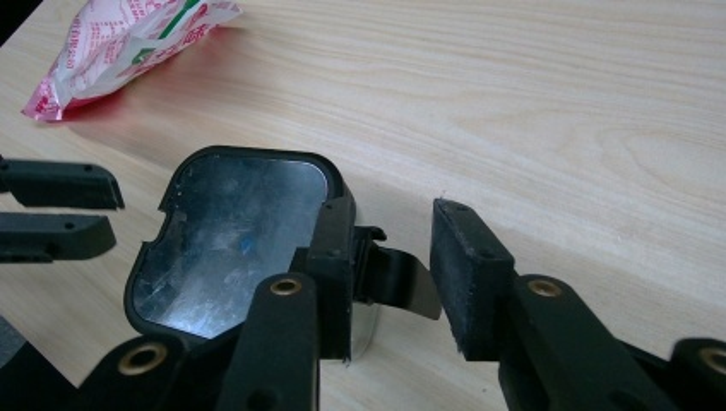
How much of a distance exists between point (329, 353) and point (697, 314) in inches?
6.69

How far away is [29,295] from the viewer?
262 mm

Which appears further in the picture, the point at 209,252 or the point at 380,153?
the point at 380,153

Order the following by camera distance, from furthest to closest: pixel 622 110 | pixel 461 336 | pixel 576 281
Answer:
pixel 622 110 → pixel 576 281 → pixel 461 336

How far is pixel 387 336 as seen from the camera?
0.186m

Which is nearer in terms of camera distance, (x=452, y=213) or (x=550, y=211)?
(x=452, y=213)

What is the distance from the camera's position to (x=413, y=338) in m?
0.183

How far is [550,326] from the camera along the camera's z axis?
0.195ft

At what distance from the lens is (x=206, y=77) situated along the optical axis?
29.9 centimetres

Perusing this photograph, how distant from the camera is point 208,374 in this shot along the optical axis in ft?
0.204

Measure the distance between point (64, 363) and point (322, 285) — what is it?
0.254 m

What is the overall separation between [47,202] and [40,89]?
246 millimetres

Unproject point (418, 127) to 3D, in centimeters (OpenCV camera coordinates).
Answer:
(3.4, -4.8, 22.8)

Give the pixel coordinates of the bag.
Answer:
[129,41]

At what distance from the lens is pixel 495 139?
0.695ft

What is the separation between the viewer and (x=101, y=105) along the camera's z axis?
1.057 feet

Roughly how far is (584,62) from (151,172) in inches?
11.78

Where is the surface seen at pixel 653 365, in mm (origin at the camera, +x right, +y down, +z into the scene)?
(48, 26, 60)
